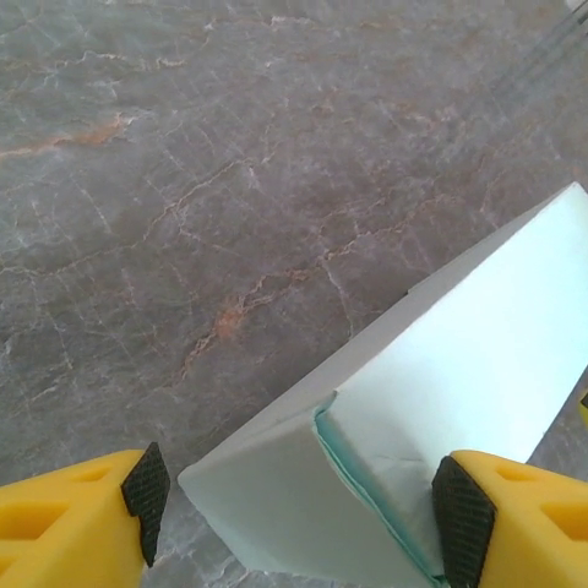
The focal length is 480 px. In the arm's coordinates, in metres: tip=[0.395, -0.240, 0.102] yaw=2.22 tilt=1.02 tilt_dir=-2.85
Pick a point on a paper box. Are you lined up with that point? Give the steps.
Paper box: pixel (316, 490)
Where the gripper would land if lowered straight down: (299, 473)
Gap right in the image ≈ 0.008 m
Gap up in the image ≈ -0.002 m
Image right, in the arm's axes = (cos(yaw), sin(yaw)) = (cos(2.22), sin(2.22)) = (-0.605, 0.797)
Image up, in the arm's axes = (-sin(yaw), cos(yaw)) = (-0.797, -0.605)
Move = gap right × image right + gap up × image up = 0.008 × (-0.605, 0.797) + (-0.002) × (-0.797, -0.605) = (-0.003, 0.008) m
Goal = tip + move = (0.395, -0.240) + (-0.003, 0.008) = (0.392, -0.232) m
Distance to move = √((-0.003)² + 0.008²) = 0.009 m
Lined up (within 0.02 m)? 0.009 < 0.02, so yes
